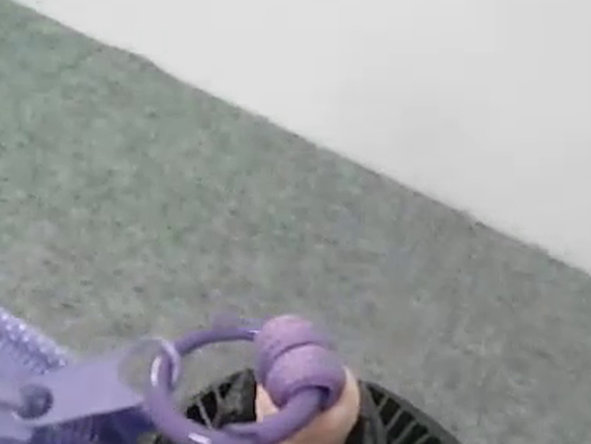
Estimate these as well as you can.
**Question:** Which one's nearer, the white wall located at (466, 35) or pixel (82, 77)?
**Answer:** The white wall located at (466, 35).

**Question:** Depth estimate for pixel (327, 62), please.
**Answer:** 18.9in.

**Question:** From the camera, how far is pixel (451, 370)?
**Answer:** 14.8in.

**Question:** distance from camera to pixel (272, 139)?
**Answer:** 19.9in.

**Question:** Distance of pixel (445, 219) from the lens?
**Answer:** 18.8in.

